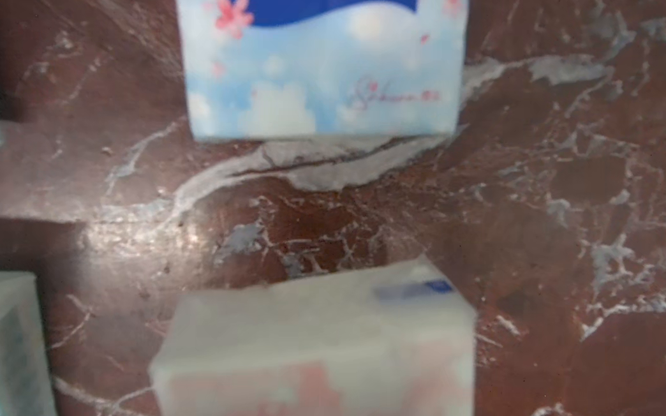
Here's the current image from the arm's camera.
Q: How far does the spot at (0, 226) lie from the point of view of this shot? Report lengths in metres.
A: Maybe 0.111 m.
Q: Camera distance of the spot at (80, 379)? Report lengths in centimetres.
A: Around 12.9 cm.
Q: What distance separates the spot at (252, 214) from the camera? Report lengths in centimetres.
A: 11.6 cm or so.
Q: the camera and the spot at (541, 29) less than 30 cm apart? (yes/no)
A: yes
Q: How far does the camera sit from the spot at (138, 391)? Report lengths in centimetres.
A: 13.2 cm or so.
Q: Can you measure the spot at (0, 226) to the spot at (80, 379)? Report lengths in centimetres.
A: They're about 4.8 cm apart.
